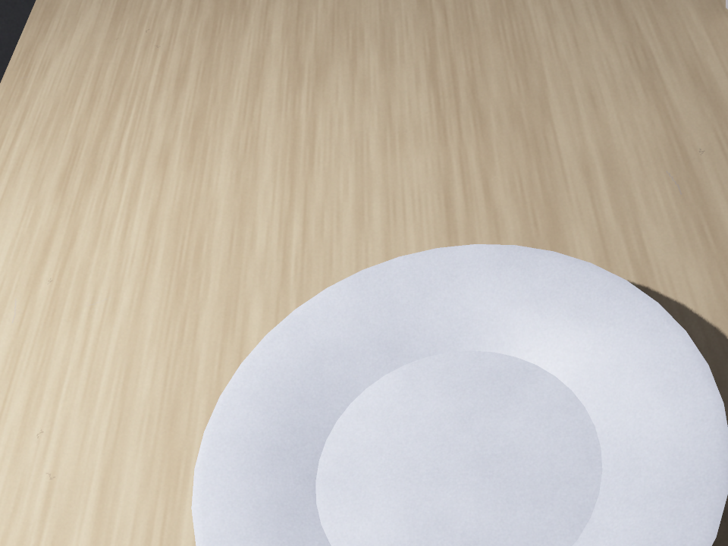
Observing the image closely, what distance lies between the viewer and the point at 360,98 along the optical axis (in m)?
0.414

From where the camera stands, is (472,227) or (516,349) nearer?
(516,349)

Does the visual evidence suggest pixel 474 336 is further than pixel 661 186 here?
No

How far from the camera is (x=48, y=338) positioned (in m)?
0.361

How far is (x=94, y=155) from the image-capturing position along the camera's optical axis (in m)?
0.436

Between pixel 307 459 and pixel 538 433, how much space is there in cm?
6.8

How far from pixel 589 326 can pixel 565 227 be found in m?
0.056

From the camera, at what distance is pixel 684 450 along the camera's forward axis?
247 millimetres

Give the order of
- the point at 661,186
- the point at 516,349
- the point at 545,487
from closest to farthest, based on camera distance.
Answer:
the point at 545,487 < the point at 516,349 < the point at 661,186

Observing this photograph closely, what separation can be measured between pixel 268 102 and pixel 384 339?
164 mm

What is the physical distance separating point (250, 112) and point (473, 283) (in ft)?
0.544

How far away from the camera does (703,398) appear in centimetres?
25.3

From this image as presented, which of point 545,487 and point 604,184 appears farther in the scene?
point 604,184

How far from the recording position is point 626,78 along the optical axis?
0.377 meters

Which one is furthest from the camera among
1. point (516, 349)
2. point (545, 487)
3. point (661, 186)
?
point (661, 186)

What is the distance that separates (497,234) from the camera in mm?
337

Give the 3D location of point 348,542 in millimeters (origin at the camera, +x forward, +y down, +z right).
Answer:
(266, 74, -4)

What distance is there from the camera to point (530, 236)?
13.10 inches

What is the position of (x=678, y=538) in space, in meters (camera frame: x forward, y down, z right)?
(0.231, 0.063, 0.075)

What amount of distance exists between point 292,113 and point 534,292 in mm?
165

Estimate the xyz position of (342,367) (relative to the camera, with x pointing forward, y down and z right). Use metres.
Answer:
(0.303, 0.030, -0.007)

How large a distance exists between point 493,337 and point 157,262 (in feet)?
0.471

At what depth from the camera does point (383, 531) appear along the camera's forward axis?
0.871ft
